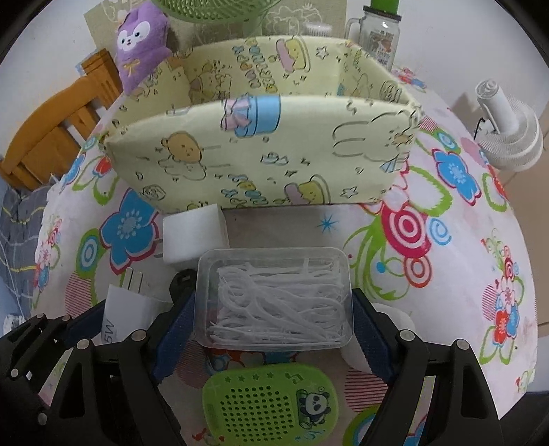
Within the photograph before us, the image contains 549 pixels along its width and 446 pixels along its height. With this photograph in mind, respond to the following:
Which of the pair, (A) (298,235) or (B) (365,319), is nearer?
(B) (365,319)

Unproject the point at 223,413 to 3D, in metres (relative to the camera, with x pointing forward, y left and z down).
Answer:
(0.098, 0.035, 0.127)

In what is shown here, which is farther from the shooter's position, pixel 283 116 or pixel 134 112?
pixel 134 112

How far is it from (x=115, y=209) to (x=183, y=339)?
0.185 metres

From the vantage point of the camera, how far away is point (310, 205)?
0.570 feet

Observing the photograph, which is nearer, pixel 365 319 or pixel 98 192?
pixel 365 319

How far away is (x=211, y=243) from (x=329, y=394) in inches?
5.10

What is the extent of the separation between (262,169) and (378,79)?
0.112 meters

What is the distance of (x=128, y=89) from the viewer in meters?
0.321

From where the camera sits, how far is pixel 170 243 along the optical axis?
141mm

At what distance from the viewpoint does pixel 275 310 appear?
10.8 centimetres

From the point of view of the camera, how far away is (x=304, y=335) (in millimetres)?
102

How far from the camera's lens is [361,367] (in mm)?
113

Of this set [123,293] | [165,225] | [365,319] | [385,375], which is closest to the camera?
[385,375]

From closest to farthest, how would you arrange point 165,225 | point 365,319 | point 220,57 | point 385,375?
point 385,375
point 365,319
point 165,225
point 220,57

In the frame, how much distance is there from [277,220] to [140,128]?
11.8 centimetres

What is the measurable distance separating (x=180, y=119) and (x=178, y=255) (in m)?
0.089

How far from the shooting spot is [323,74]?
19.1 centimetres

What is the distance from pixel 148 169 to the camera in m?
0.119

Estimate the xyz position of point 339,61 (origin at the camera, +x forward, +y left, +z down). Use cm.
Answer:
(17.7, -6.9, -17.5)

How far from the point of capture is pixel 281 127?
98 millimetres

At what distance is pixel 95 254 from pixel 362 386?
0.889ft

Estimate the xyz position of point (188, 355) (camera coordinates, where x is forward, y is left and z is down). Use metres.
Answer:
(0.125, 0.062, 0.096)
